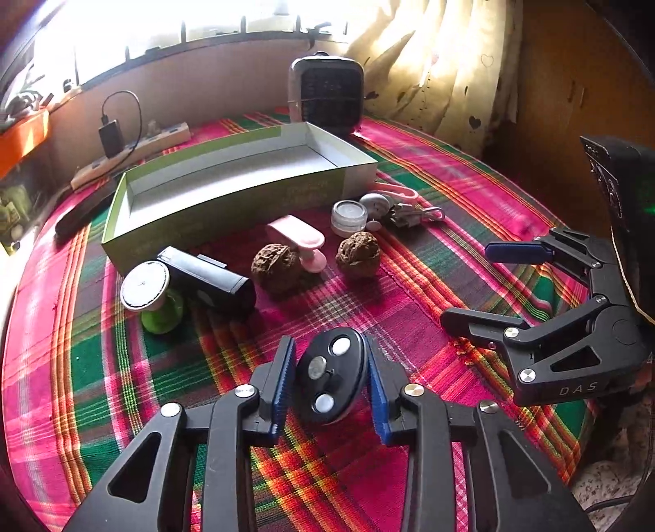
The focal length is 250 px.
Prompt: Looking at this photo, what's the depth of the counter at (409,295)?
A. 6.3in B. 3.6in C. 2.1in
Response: A

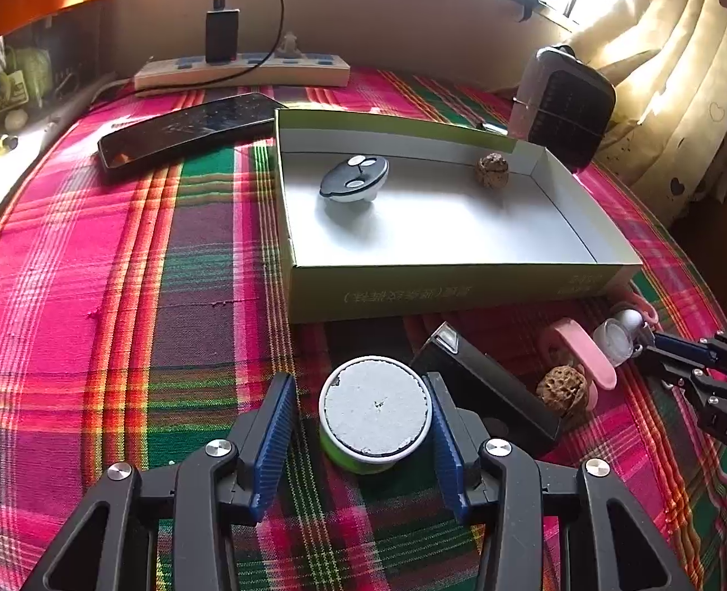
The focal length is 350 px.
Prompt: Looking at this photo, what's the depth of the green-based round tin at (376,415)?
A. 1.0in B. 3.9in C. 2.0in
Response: B

